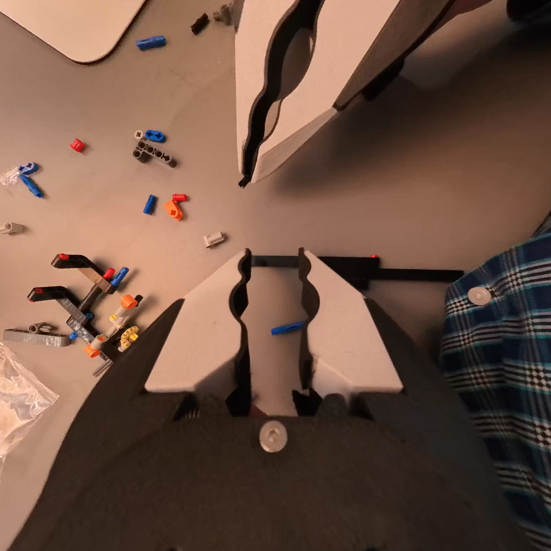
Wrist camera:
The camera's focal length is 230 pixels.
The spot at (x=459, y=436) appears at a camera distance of 53mm.
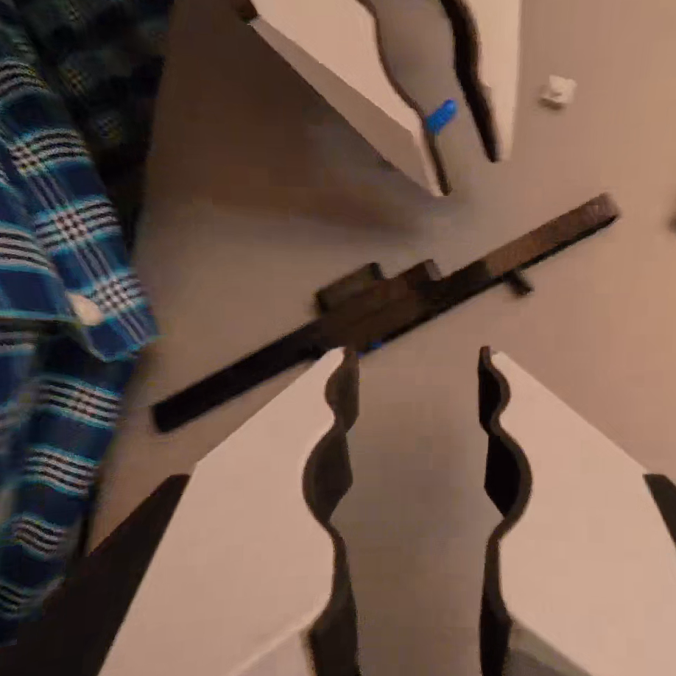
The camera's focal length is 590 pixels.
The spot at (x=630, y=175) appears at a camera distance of 183mm.
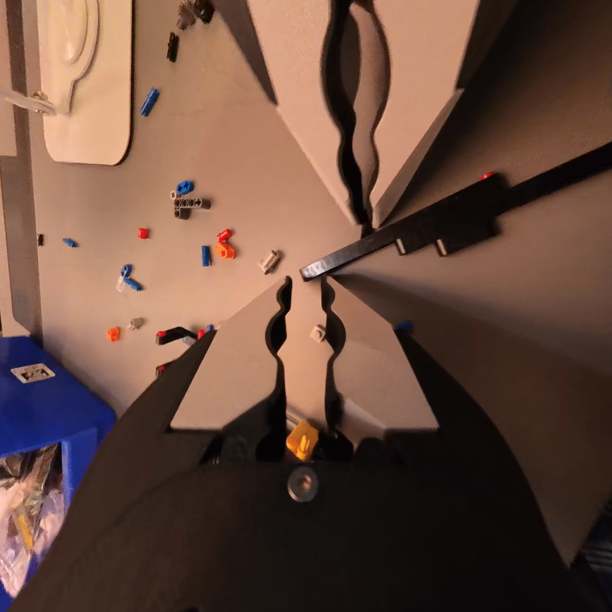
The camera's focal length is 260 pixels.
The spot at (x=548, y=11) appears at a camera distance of 98mm.
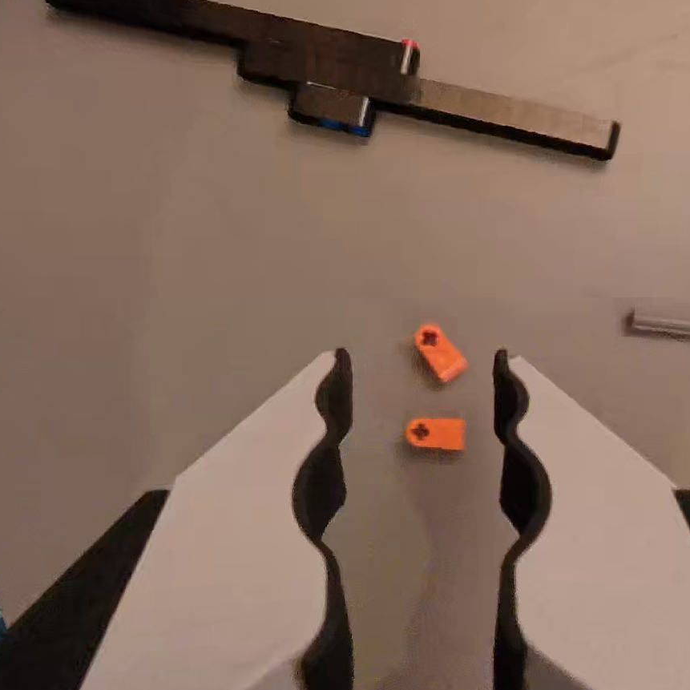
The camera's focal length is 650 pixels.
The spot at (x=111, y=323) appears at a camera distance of 193mm.
